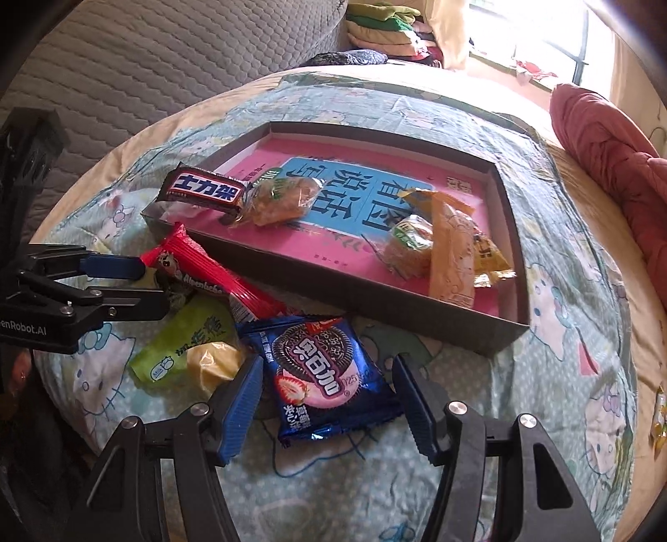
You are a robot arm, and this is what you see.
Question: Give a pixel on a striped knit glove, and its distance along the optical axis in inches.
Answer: I don't see any striped knit glove in this image.

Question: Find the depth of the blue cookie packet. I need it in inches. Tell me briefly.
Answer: 4.6 inches from the camera.

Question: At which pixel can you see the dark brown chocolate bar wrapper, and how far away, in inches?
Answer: <204, 190>, 6.8 inches

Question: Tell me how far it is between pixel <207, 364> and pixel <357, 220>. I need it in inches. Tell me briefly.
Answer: Roughly 6.0 inches in a straight line.

